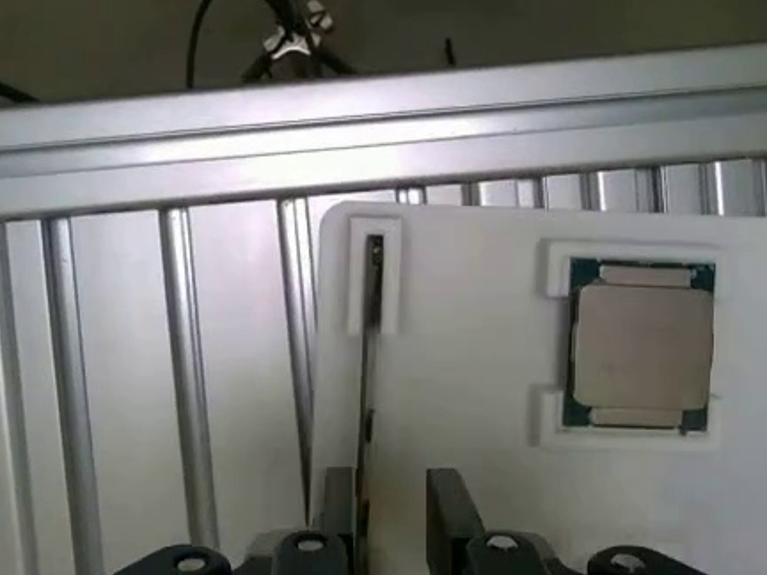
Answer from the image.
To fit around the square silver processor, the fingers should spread 4.2 centimeters.
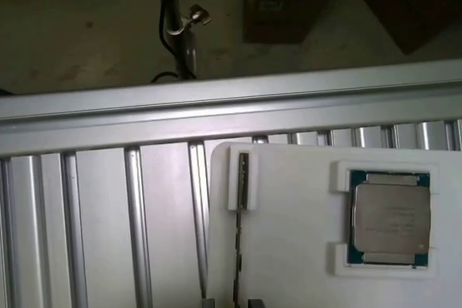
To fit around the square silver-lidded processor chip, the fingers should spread 4.2 centimeters.
